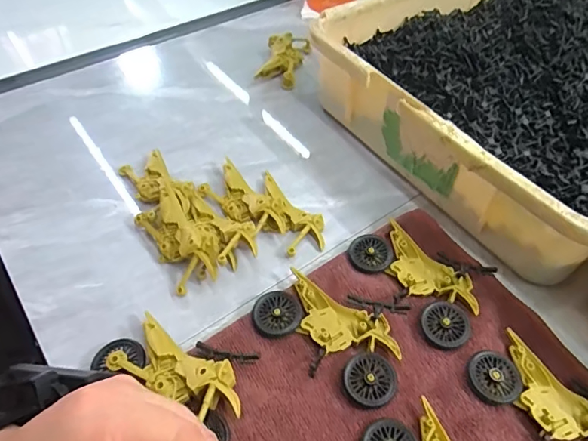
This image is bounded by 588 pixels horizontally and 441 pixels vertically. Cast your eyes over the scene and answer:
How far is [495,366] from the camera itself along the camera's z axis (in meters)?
0.33

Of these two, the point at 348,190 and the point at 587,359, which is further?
the point at 348,190

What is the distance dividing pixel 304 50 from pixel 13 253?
1.381 ft

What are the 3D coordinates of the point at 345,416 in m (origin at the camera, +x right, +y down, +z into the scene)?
(0.036, 0.136, 0.315)

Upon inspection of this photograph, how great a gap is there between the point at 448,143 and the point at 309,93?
0.24m

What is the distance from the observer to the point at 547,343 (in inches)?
13.53

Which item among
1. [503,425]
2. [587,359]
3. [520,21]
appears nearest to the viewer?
[503,425]

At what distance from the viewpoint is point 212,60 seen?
586 mm

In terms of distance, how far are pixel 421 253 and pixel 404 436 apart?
0.505 ft

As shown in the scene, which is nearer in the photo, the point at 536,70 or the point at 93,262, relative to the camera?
the point at 93,262

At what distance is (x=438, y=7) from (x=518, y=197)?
0.34 meters

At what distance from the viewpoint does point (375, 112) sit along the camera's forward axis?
45.5 centimetres

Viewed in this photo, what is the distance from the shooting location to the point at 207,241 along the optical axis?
1.234 ft

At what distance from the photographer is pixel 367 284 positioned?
0.38 m

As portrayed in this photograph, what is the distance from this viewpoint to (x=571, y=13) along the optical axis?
1.814 feet

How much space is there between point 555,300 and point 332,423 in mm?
224

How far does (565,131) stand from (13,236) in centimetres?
53.9

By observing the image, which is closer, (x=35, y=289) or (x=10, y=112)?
(x=35, y=289)

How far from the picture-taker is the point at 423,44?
0.51m

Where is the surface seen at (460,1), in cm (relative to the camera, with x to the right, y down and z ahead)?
(22.0, -28.8, 59.6)

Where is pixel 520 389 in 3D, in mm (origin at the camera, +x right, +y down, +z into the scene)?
(160, 119, 319)

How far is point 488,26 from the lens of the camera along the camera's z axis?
55.1cm

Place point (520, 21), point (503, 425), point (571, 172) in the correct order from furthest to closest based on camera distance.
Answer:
point (520, 21) → point (571, 172) → point (503, 425)
